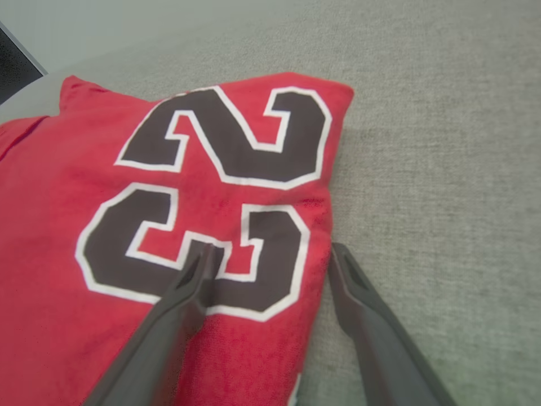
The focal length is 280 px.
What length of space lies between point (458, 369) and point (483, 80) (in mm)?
129

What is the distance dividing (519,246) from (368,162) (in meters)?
0.060

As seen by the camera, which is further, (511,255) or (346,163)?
(346,163)

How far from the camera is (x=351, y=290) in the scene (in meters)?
0.081

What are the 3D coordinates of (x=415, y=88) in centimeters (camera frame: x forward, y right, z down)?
(14.3, 7.1, -5.7)

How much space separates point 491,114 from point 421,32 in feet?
0.281

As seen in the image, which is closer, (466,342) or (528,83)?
(466,342)

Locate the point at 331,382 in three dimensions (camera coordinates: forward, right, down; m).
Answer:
(0.081, 0.018, 0.055)

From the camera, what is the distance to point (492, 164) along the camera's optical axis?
10.5 centimetres

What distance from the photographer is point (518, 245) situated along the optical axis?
8.6cm

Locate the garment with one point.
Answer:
[18, 253]

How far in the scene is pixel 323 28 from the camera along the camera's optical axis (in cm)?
21.8

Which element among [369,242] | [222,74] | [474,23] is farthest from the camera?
[222,74]

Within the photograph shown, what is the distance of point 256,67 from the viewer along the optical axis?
208 millimetres

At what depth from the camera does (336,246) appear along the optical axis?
97 millimetres

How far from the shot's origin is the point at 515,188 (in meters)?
0.097

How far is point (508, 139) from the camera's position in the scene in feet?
0.359
